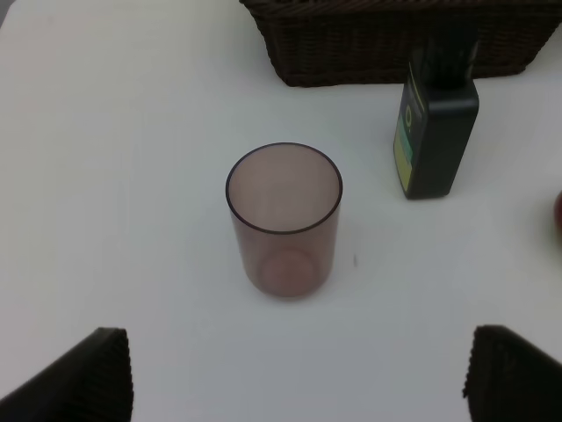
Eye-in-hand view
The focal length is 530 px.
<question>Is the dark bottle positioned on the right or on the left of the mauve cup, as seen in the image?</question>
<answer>Right</answer>
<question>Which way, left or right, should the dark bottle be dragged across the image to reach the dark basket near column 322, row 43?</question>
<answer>Left</answer>
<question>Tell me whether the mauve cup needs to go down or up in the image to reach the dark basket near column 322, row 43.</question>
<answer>Up</answer>
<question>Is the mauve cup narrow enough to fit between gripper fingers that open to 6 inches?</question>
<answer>Yep</answer>
